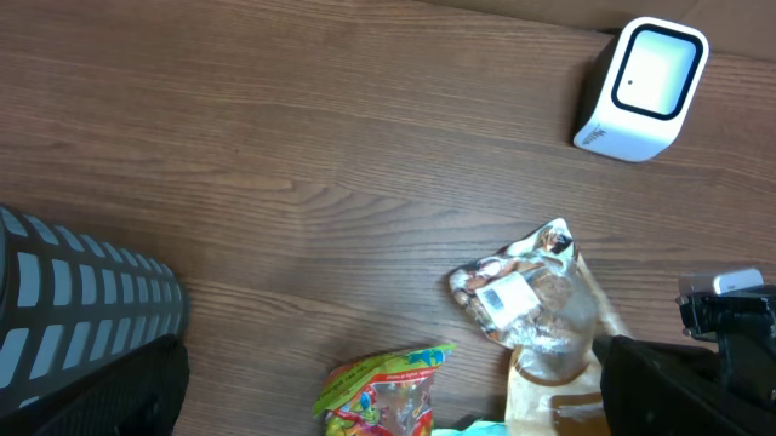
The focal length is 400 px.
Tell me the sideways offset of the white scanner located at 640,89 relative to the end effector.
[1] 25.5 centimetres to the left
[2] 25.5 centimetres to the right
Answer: 2
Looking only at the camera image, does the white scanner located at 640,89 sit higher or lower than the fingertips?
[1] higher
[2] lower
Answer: 1
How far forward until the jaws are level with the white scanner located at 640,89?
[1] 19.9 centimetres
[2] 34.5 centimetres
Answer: 2
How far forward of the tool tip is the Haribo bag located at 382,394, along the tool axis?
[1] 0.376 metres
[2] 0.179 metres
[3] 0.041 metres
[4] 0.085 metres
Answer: 2
